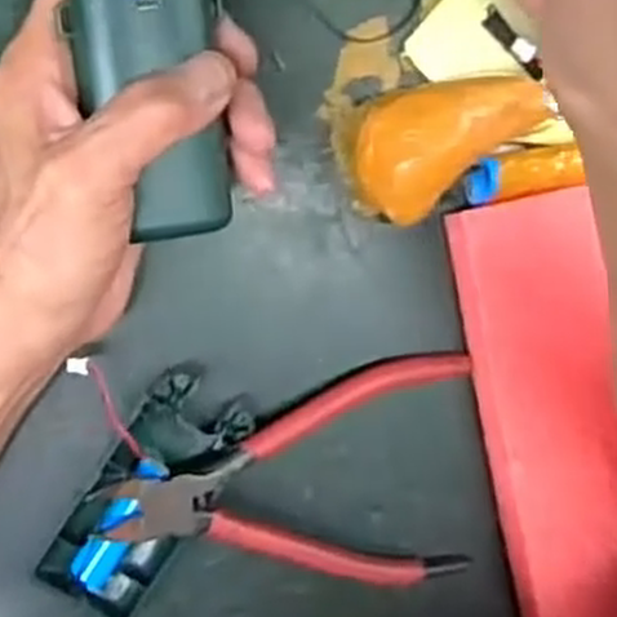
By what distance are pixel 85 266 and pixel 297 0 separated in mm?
135

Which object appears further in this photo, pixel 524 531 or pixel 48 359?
pixel 524 531

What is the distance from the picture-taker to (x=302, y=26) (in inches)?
14.91

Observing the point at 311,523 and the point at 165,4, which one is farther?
the point at 311,523

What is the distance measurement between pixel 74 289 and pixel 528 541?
0.661 ft

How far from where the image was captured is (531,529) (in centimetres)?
39.7

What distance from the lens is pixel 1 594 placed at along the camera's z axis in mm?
388

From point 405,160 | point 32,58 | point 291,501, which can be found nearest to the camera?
point 32,58

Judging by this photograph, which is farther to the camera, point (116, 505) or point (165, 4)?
point (116, 505)

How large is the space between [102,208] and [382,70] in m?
0.134

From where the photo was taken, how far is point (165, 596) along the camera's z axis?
1.306 feet

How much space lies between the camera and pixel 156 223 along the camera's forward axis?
1.087 feet

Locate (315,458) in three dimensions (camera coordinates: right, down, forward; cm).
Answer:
(0.3, 5.9, 40.5)

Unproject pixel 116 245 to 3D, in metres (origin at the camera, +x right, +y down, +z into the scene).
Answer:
(-0.059, -0.019, 0.316)

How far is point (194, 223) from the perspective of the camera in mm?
338

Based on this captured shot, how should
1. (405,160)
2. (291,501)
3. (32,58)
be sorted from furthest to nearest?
(291,501)
(405,160)
(32,58)

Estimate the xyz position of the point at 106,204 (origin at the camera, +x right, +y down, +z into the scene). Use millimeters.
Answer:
(-60, -31, 304)

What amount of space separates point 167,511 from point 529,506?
0.138 meters

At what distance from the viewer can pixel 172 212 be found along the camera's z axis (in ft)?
1.095

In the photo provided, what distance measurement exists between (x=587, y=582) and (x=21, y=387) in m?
0.225

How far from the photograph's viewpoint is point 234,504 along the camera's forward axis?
40.1 cm

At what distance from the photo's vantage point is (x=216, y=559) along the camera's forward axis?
404mm
